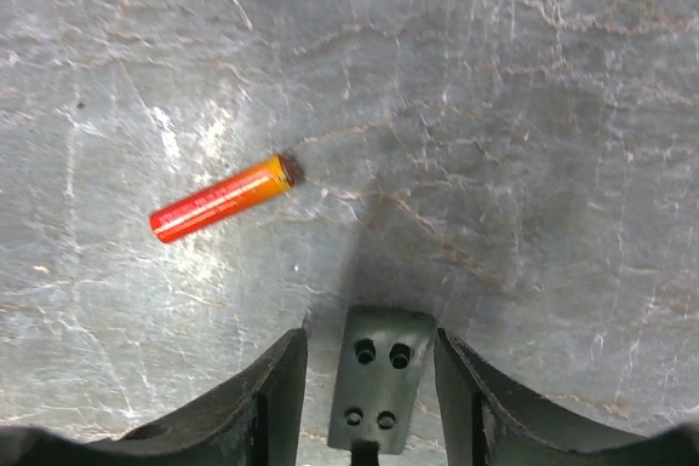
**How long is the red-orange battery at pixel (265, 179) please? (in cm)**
4.3 centimeters

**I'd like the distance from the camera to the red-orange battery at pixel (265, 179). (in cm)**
13.0 centimeters

